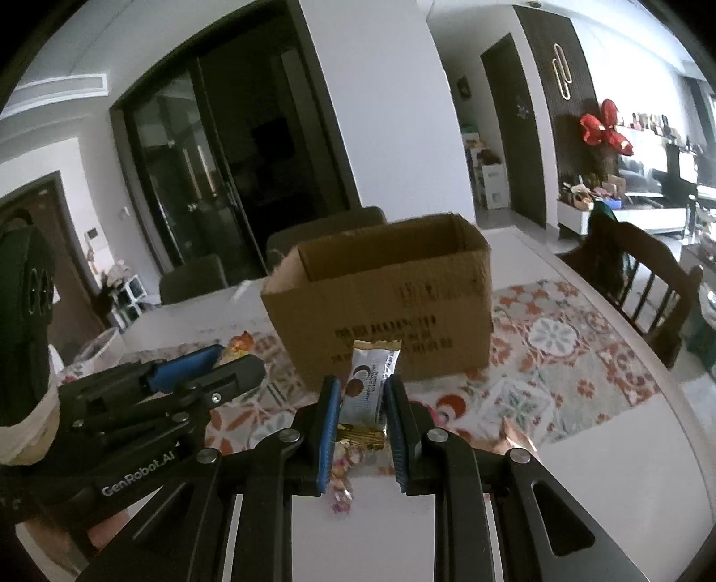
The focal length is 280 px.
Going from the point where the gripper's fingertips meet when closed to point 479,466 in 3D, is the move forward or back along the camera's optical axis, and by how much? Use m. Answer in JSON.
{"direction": "back", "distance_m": 0.066}

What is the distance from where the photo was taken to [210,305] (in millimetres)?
740

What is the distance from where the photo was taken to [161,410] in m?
0.078

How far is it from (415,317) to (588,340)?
250mm

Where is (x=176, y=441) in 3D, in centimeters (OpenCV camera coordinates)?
(-6.2, 4.4, 6.8)

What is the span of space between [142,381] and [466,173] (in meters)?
1.515

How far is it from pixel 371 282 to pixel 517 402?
0.199 m

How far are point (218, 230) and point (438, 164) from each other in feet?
4.672

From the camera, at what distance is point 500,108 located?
232.0 centimetres

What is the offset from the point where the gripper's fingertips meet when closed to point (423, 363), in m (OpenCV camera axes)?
(0.067, 0.025, 0.170)

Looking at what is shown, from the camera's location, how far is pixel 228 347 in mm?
148

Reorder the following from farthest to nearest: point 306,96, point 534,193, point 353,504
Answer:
point 534,193
point 306,96
point 353,504

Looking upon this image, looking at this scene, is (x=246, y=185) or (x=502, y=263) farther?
(x=246, y=185)

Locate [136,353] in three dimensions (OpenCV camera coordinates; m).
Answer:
(-0.673, 0.133, 0.610)

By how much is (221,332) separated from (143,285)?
186.9 cm

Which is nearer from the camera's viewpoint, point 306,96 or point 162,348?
point 162,348

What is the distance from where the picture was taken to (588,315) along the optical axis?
30.8cm

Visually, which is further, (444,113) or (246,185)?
(246,185)

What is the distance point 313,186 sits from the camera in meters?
1.520

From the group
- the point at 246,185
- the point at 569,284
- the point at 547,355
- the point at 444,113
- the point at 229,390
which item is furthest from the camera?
the point at 246,185

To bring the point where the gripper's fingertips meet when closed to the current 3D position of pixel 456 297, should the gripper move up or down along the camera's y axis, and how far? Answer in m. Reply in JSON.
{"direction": "up", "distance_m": 0.047}

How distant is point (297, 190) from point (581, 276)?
1517 mm

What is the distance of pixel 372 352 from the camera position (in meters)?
0.124

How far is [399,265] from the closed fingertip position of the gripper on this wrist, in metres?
0.134

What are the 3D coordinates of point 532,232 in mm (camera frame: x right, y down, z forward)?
(1726, -775, 2347)

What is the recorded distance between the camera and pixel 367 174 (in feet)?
4.234

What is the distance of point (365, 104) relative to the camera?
109.0 cm
